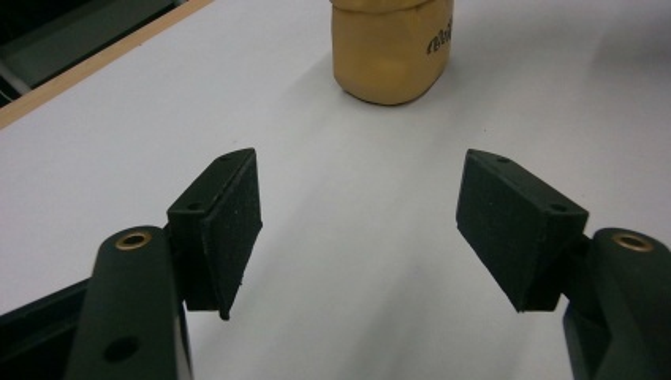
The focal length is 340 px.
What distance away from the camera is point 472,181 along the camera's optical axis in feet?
0.337

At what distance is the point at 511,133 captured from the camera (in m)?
0.193

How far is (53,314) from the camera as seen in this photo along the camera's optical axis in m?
0.065

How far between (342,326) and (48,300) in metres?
0.102

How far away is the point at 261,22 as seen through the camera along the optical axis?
34.0cm

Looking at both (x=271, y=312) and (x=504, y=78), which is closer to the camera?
(x=271, y=312)

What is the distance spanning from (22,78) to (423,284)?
1757 mm

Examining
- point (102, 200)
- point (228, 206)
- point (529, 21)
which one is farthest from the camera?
point (529, 21)

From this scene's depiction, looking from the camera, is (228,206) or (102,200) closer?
(228,206)

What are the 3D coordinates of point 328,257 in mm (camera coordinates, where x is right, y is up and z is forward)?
(-3, -32, 163)

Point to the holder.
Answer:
(391, 48)

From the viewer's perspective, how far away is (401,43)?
0.632 feet

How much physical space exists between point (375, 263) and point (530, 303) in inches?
3.15

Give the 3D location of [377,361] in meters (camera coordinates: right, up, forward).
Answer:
(0.017, -0.066, 0.130)

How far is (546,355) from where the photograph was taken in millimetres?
122

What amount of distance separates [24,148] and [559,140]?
37.6 cm

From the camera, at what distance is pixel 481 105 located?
212 millimetres

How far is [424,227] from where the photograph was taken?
0.164 metres
